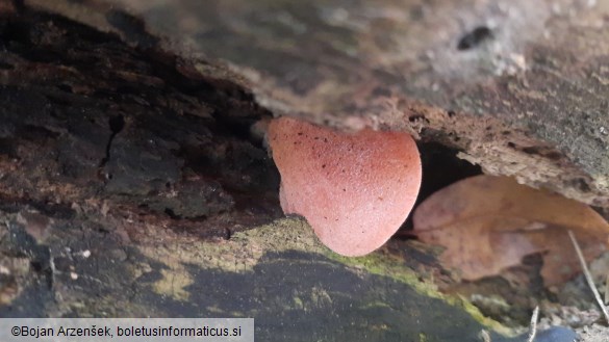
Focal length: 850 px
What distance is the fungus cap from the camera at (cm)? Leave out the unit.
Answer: 26
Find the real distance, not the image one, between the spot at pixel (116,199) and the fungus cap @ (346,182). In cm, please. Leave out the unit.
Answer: 7
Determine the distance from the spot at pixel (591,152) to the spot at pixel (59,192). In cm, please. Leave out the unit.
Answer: 15
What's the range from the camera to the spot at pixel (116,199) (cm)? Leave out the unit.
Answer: 24
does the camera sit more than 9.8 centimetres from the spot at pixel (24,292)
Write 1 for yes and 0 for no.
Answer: 1
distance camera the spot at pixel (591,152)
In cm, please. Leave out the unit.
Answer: 23
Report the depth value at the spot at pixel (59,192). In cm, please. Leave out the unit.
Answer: 23
